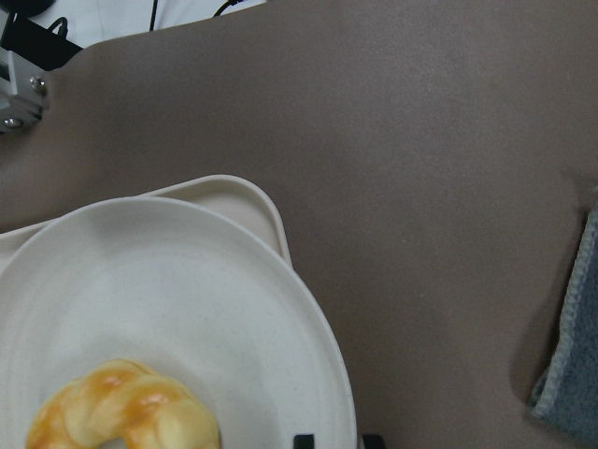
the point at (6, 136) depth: 25.9 cm.
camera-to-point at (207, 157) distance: 23.6 cm.
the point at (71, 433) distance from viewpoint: 19.6 cm.
